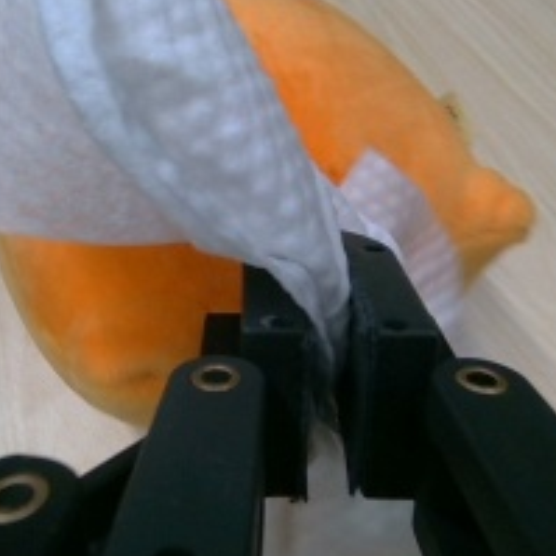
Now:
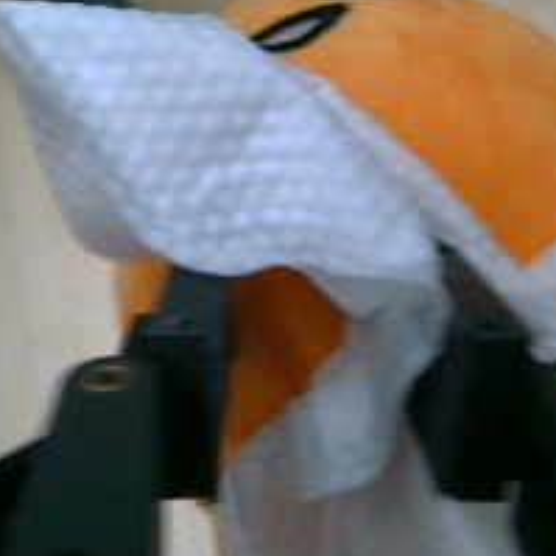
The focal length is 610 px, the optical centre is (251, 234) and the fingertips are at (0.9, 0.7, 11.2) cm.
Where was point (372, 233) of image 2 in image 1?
[141, 147]
